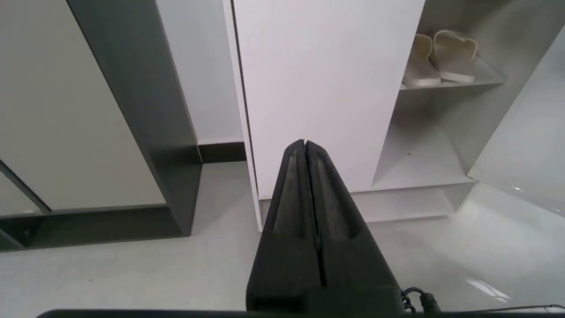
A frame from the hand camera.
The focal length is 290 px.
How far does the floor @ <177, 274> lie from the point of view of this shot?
Roughly 67.7 cm
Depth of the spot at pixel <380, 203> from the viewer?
Roughly 75.9 cm
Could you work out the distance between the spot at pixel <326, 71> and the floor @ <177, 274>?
Roughly 55.7 cm
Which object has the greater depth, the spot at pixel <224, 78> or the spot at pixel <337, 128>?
The spot at pixel <224, 78>
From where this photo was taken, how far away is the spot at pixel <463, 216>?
Roughly 75.1 cm
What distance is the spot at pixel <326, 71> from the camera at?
Roughly 43.1 cm
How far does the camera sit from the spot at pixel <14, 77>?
Roughly 39.6 cm
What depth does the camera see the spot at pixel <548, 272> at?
Roughly 65.3 cm
